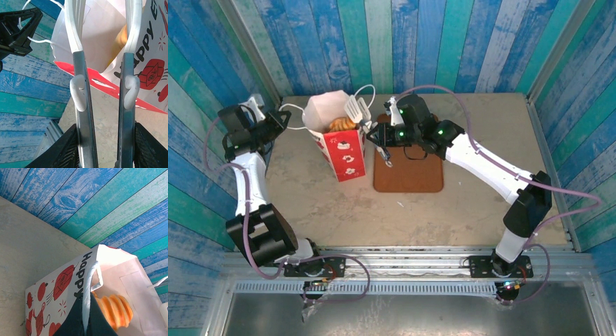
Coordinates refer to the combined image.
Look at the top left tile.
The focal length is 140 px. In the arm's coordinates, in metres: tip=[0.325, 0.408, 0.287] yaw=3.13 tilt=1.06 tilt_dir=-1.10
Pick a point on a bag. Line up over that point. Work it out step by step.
Bag: at (160, 52)
Where the gripper would land: (106, 129)
Gap right in the image ≈ 0.012 m
Gap up in the image ≈ 0.129 m
Image right, in the arm's axes = (cos(yaw), sin(yaw)) = (cos(3.13), sin(3.13)) = (-1.000, 0.012)
Image up, in the arm's axes = (-sin(yaw), cos(yaw)) = (-0.012, -1.000)
Move = gap right · image right + gap up · image up = 0.012 · (-1.000, 0.012) + 0.129 · (-0.012, -1.000) = (-0.014, -0.129) m
New position = tip + move = (0.325, 0.408) + (-0.014, -0.129) = (0.311, 0.279) m
Distance to move = √((-0.014)² + (-0.129)²) = 0.130 m
Lined up before the move (within 0.02 m)? 0.130 ≥ 0.02, so no
